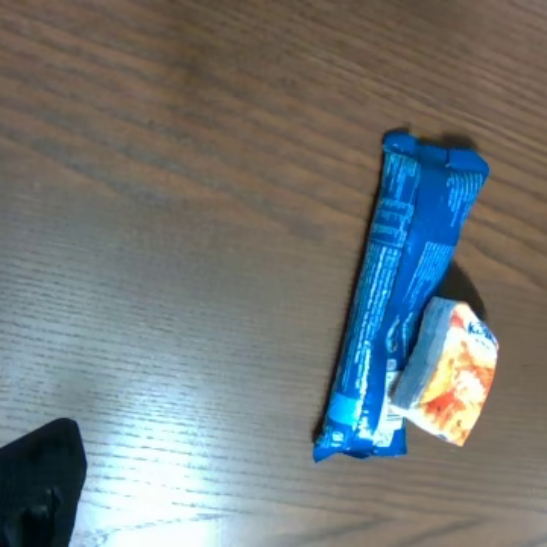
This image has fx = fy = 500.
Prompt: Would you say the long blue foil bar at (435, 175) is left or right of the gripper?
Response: Right.

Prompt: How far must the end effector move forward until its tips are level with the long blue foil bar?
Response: Approx. 197 millimetres.

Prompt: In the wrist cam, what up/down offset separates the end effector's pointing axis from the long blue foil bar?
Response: Up 2 millimetres.

